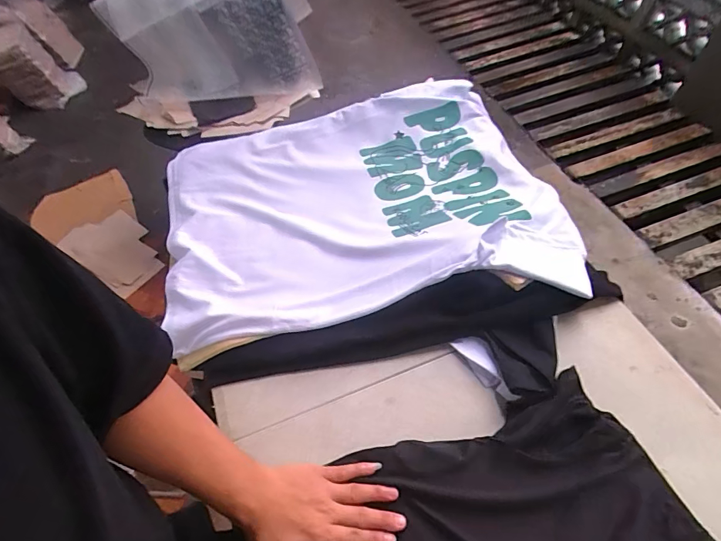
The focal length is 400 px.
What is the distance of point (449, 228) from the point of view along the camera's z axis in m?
0.64

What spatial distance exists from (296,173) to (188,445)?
54.0cm

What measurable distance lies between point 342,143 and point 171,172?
356 mm

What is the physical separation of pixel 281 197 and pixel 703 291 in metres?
1.55

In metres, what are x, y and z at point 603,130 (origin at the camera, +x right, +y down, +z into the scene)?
(1.220, -0.706, 1.991)

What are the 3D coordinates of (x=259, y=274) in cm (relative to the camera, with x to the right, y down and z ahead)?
(-16.3, 0.6, 64.1)

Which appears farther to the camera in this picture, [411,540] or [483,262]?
[483,262]

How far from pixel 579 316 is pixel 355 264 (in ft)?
1.12

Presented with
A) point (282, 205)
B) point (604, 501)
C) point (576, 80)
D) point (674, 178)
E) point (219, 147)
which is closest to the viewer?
point (604, 501)

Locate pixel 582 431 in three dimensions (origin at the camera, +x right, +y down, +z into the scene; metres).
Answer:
(0.268, 0.194, 0.477)

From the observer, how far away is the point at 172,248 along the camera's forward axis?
661 millimetres

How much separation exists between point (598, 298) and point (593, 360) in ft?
0.35

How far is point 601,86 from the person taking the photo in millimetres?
2240

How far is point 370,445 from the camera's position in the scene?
50.0 cm

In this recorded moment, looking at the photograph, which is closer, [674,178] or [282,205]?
[282,205]

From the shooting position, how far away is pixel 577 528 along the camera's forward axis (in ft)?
1.42

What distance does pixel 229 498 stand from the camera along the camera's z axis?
411 mm

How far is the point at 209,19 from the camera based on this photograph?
1359 millimetres

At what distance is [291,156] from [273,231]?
0.20m

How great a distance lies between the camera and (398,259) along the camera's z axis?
0.62 m

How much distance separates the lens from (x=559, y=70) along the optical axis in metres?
2.33

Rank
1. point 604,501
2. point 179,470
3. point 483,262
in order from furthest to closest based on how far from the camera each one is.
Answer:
1. point 483,262
2. point 604,501
3. point 179,470

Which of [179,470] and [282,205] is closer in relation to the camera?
[179,470]
